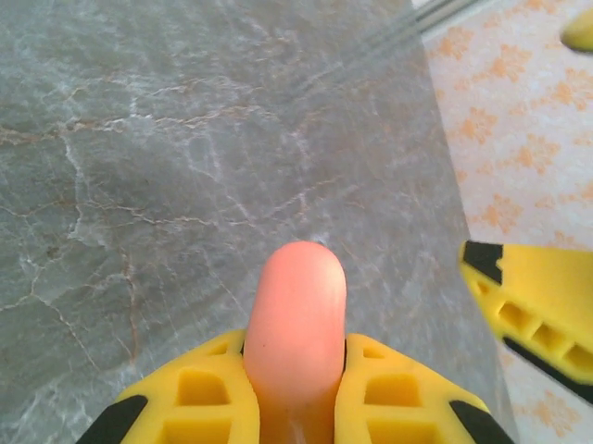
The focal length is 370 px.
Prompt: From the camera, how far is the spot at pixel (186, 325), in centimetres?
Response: 15.9 cm, roughly.

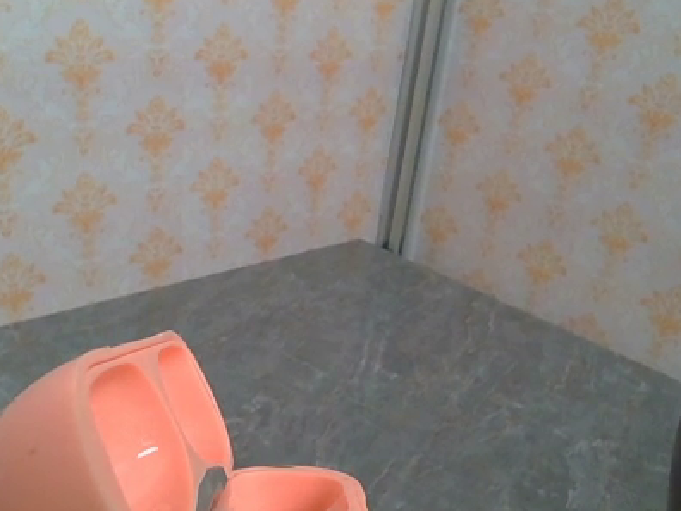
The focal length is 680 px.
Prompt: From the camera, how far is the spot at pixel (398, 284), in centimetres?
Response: 75.4 cm, roughly.

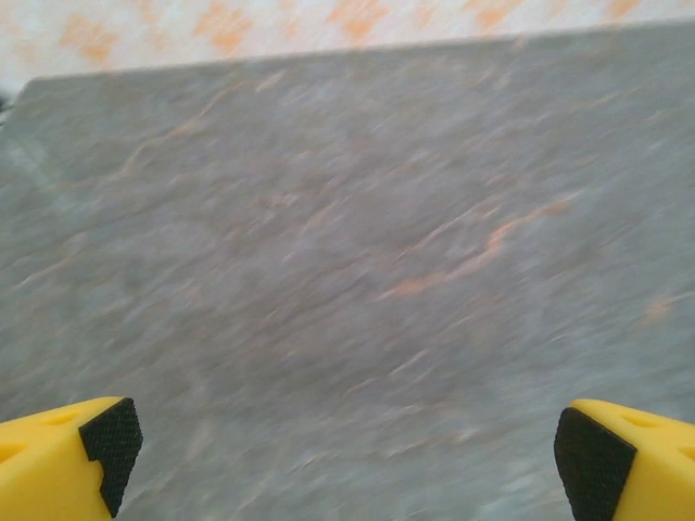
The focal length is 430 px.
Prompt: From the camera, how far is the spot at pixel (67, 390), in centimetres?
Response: 27.3 cm, roughly.

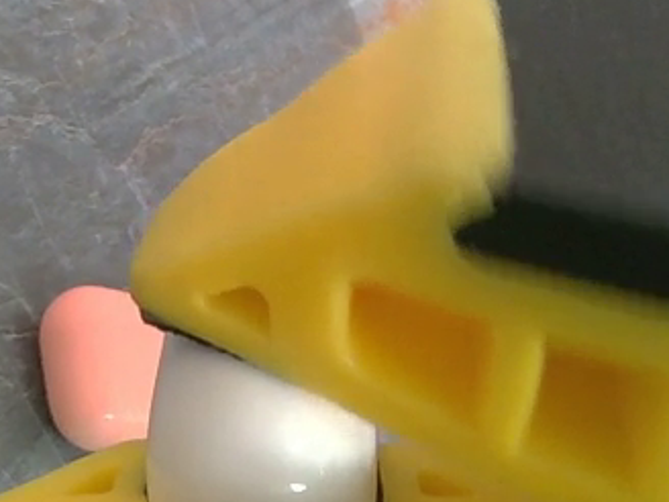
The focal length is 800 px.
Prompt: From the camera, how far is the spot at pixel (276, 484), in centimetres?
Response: 6.6 cm, roughly.

